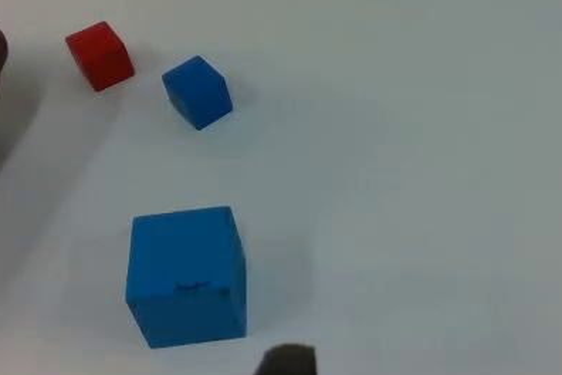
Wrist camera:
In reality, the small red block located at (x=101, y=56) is 3.2 cm wide.
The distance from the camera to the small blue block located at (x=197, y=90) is 52.5 cm.
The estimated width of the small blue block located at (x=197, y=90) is 3.5 cm.
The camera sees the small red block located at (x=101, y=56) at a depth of 55.3 cm.
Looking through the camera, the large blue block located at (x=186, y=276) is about 41.1 cm away.
